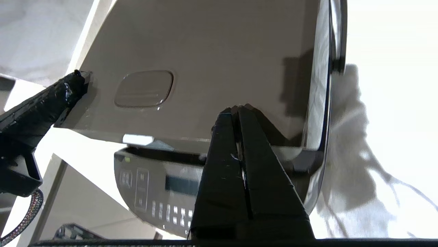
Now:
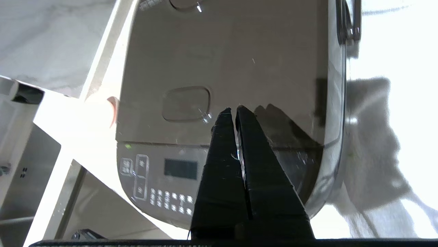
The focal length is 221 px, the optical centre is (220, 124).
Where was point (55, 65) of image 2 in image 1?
[32, 54]
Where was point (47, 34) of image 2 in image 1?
[22, 21]
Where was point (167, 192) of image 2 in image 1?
[168, 206]
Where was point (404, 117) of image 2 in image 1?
[374, 134]
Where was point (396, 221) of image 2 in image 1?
[361, 223]
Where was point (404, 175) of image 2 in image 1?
[371, 184]
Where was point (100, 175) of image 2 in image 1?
[84, 170]
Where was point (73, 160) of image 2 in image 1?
[53, 153]
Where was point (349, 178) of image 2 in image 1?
[326, 185]
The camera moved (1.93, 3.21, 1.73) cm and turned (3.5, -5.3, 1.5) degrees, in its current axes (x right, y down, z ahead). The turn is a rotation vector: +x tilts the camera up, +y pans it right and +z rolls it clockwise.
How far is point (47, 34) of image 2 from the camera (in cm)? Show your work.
Match in image 1: (22, 21)
Lens distortion: small
Without the rotation = (22, 21) rotated by (-3.5, 5.3, -1.5) degrees = (58, 48)
Shift in y = 48 - 34 = 14 px
Pixels from centre = 48 - 124 = -76 px
Depth = (focal length * move down - pixels from centre * move ahead) / shift = (221 * 3.21 - (-76) * 1.73) / 14 = (709.41 - (-131.48)) / 14 = 840.89 / 14 = 60.1 cm
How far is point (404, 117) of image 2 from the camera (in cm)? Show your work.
Match in image 1: (374, 134)
Lens distortion: small
Without the rotation = (374, 134) rotated by (-3.5, 5.3, -1.5) degrees = (408, 144)
Shift in y = 144 - 117 = 27 px
Pixels from centre = 144 - 124 = 20 px
Depth = (focal length * move down - pixels from centre * move ahead) / shift = (221 * 3.21 - 20 * 1.73) / 27 = (709.41 - 34.6) / 27 = 674.81 / 27 = 25.0 cm
